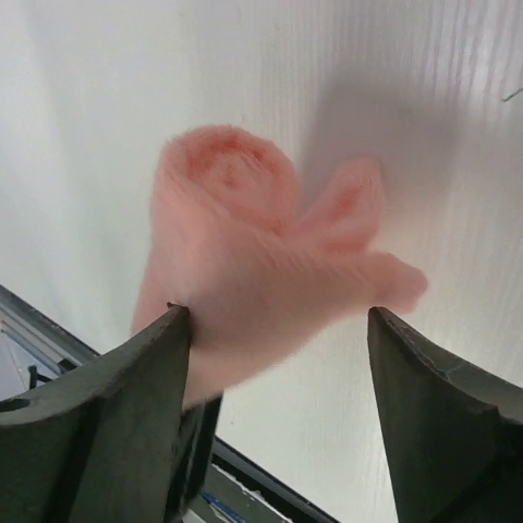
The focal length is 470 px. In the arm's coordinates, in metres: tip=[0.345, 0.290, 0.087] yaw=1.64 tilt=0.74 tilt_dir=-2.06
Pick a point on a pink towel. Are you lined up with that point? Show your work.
Pink towel: at (270, 272)
Spot straight below the gripper: (287, 309)
Offset right in the image ≈ -0.005 m
Offset up in the image ≈ 0.012 m
Image right, in the arm's axes = (cos(yaw), sin(yaw)) = (cos(1.64), sin(1.64)) = (-0.069, 0.998)
Image up, in the arm's axes = (-sin(yaw), cos(yaw)) = (-0.998, -0.069)
Move = offset right × image right + offset up × image up = -0.005 × (-0.069, 0.998) + 0.012 × (-0.998, -0.069) = (-0.012, -0.006) m
Target = tip + move = (0.345, 0.290) + (-0.012, -0.006) = (0.333, 0.284) m
Length of the move = √((-0.012)² + (-0.006)²) = 0.013 m
Lined up (within 0.02 m)? 0.013 < 0.02, so yes
